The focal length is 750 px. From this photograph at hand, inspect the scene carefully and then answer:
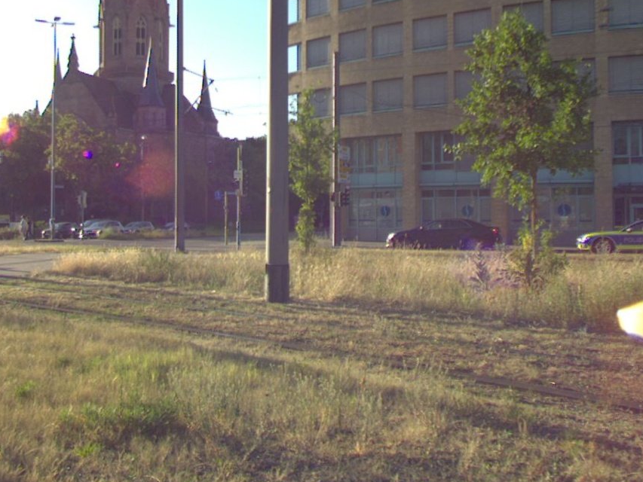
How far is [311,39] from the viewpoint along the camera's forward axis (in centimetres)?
5224

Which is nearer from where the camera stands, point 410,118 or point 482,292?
point 482,292

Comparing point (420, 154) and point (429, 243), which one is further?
point (420, 154)

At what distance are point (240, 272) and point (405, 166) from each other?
115ft

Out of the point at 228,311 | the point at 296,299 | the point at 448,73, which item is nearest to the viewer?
the point at 228,311

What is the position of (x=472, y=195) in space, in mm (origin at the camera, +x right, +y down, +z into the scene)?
(9923, -3027, 51941)

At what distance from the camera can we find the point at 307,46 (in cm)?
5268

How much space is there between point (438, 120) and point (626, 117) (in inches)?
402

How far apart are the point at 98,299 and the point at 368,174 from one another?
137 ft

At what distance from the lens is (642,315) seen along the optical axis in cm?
939

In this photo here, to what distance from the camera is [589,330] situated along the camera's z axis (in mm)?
9251

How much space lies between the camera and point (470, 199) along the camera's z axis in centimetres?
4711

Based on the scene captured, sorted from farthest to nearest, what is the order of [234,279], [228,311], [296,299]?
[234,279] → [296,299] → [228,311]

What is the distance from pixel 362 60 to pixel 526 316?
41718 millimetres

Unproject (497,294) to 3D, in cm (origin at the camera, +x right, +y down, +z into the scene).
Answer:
(240, 70, 1096)

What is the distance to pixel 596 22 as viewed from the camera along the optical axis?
43.5 meters

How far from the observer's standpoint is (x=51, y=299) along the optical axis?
39.9 feet

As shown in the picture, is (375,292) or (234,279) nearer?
(375,292)

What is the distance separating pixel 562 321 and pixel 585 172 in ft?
13.8

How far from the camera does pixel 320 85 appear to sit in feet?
170

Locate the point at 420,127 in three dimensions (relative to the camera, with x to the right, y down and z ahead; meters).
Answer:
(6.03, -6.90, 47.71)

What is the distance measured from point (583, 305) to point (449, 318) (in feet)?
5.43

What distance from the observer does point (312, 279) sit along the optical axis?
12870 millimetres
